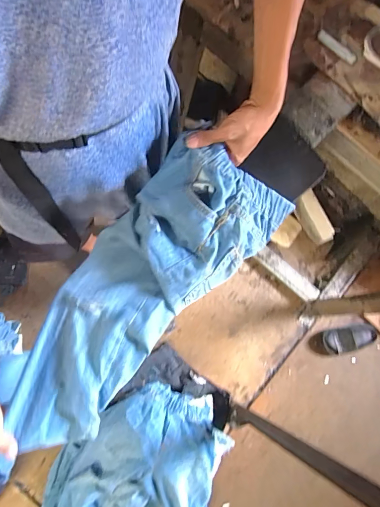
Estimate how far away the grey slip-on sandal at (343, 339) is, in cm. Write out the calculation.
Edge pixels: (309, 347), (377, 333)
Actual size: about 27.9 cm
Apparent size = sqrt((377 - 309)^2 + (347 - 333)^2) = 69 px
Focal length: about 340 px
Distance from the camera = focal length * actual size / apparent size = 340 * 27.9 / 69 = 137.5 cm
